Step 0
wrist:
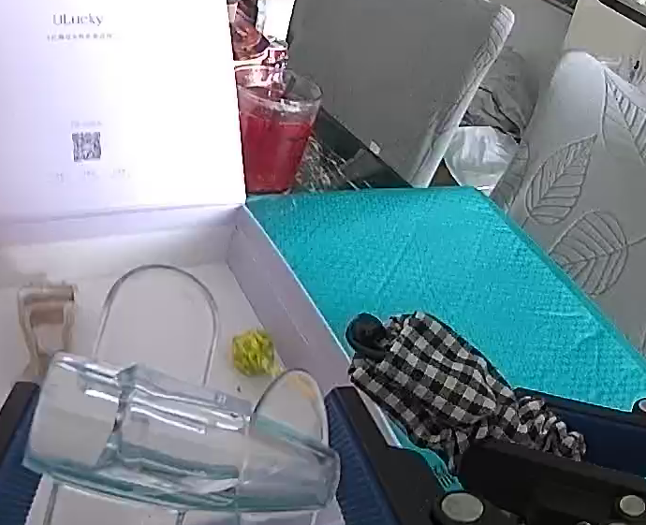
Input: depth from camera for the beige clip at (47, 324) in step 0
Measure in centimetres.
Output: 24.5 cm
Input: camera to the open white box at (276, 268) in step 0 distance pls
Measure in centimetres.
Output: 37.0 cm
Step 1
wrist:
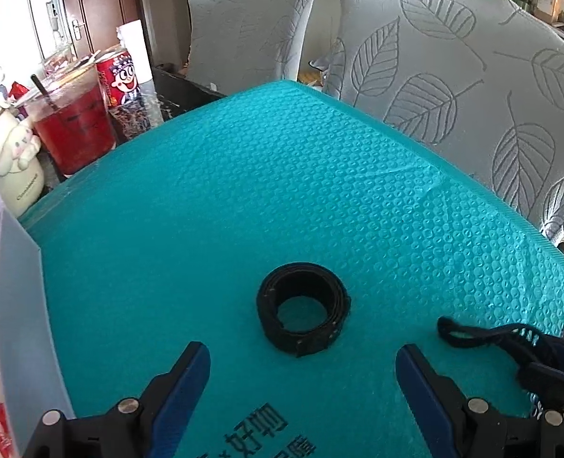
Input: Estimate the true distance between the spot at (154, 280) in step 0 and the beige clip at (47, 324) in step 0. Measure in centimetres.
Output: 14.9 cm
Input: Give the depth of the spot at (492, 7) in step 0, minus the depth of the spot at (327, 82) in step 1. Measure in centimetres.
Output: 39.0 cm
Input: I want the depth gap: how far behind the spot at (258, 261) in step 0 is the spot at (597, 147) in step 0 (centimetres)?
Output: 25.3 cm
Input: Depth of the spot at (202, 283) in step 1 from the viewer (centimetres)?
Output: 16.2 cm
